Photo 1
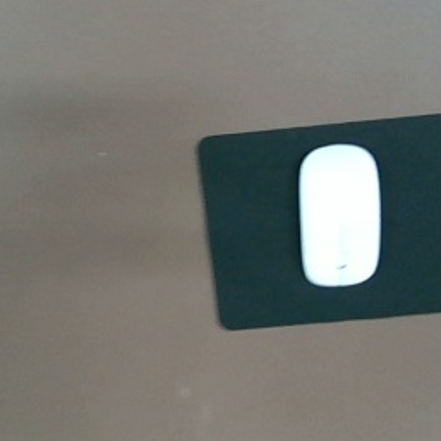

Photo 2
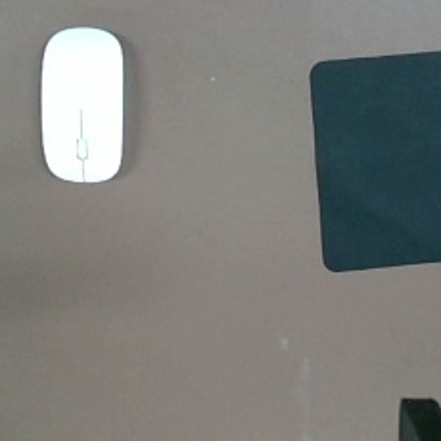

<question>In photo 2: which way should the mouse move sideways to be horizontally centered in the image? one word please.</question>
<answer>right</answer>
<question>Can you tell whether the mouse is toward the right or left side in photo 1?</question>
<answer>right</answer>
